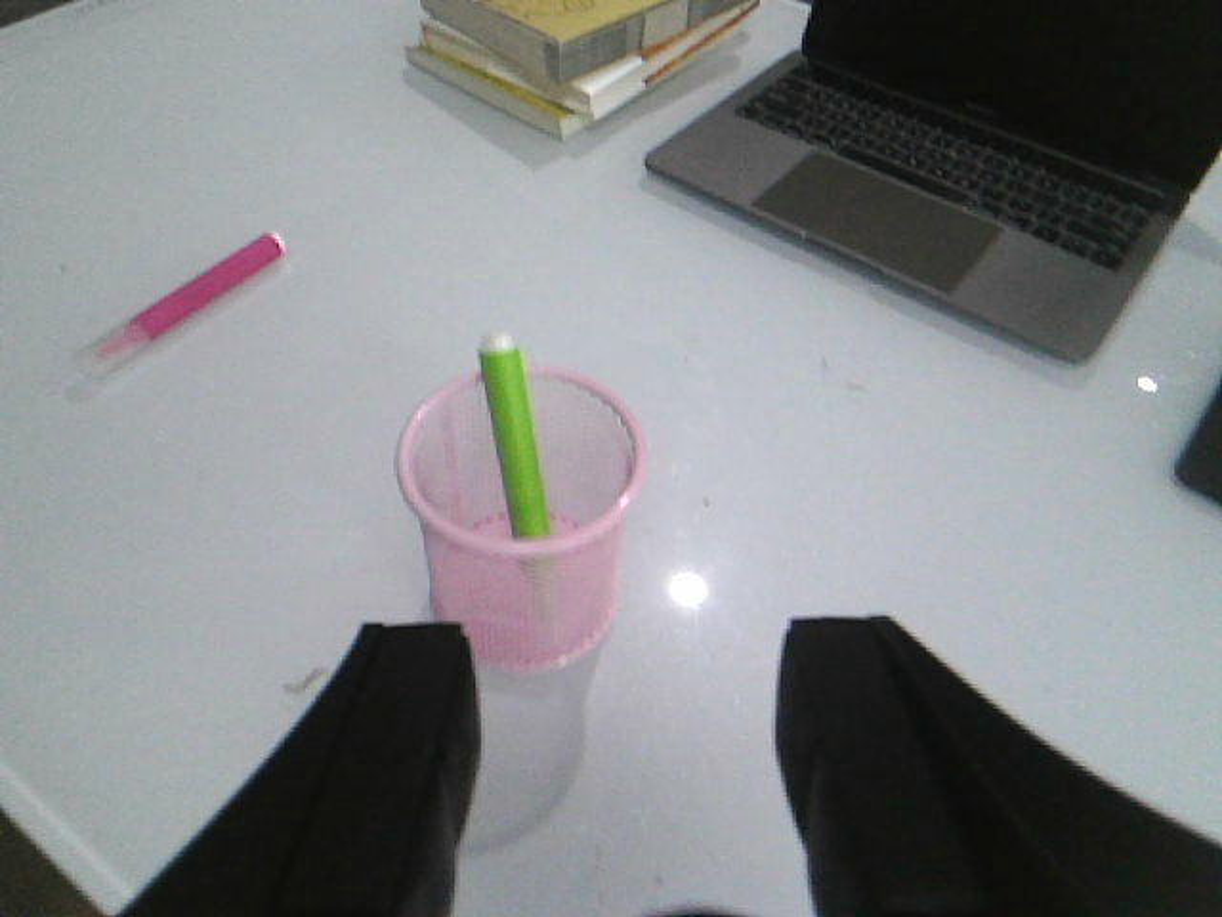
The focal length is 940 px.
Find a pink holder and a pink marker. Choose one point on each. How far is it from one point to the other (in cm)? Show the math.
Pink holder: at (531, 600), depth: about 33.8 cm
Pink marker: at (176, 306), depth: about 49.8 cm
Offset across the image: about 23.6 cm
Depth offset = 49.8 - 33.8 = 16.0 cm
Total distance = sqrt(offset across the image^2 + depth offset^2) = sqrt(23.6^2 + 16.0^2) = 28.5 cm
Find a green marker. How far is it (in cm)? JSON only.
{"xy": [503, 363], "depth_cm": 33.8}
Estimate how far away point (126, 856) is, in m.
0.338
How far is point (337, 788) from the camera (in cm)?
8.6
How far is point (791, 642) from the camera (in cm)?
11.1
